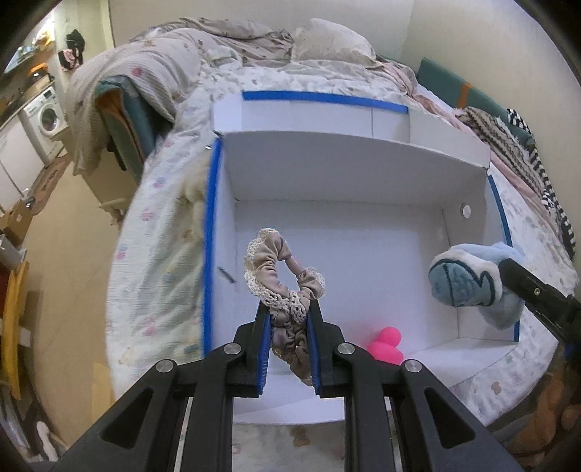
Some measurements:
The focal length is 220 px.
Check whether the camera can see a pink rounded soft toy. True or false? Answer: True.
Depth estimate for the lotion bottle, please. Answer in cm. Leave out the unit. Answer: Lotion bottle not found.
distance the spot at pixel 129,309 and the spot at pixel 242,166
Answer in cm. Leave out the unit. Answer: 23.9
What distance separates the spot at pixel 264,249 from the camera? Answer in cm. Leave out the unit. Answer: 12.3
